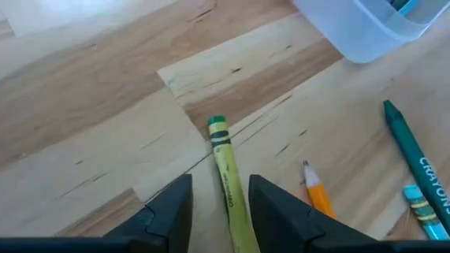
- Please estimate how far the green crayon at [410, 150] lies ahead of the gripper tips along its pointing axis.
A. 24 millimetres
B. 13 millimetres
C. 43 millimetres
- A. 24 millimetres
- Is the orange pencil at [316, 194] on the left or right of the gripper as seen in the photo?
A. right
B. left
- A. right
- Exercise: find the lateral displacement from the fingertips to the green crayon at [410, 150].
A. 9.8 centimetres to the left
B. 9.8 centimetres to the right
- B. 9.8 centimetres to the right
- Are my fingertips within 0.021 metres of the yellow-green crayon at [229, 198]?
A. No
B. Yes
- B. Yes
